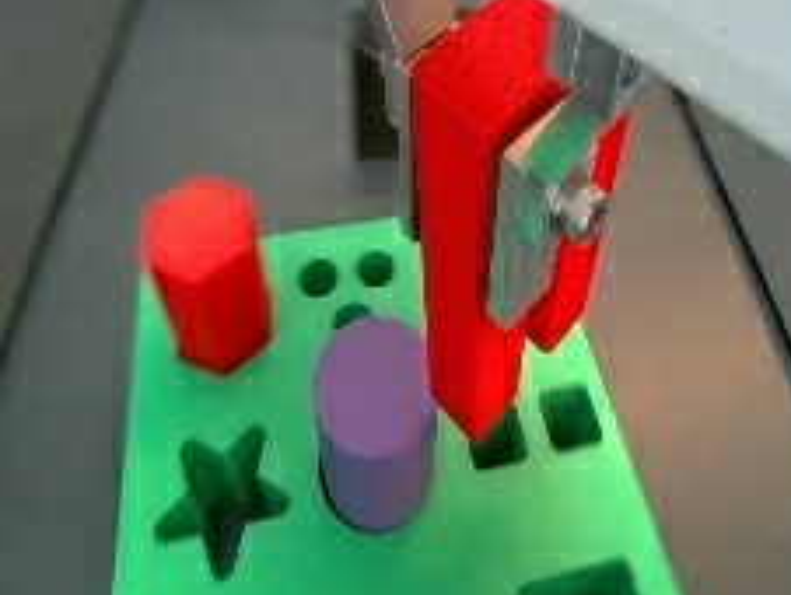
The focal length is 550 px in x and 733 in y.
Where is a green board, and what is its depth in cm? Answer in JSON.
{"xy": [540, 533], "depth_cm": 24.2}
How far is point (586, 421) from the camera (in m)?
0.281
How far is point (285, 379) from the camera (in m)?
0.271
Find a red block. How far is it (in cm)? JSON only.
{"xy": [201, 239], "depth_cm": 24.1}
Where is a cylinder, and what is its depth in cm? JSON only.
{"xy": [379, 418], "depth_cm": 20.6}
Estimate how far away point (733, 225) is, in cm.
41.3
